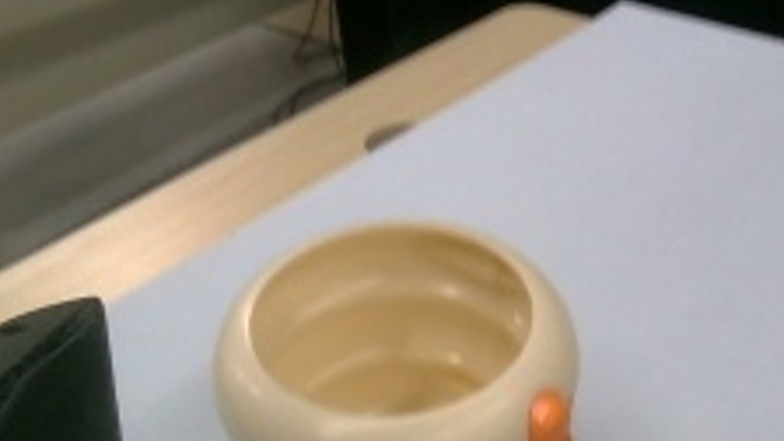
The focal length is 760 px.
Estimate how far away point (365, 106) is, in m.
0.55
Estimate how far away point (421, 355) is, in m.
0.27
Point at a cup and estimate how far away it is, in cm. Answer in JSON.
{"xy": [397, 362], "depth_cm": 26.7}
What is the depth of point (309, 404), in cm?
18.4
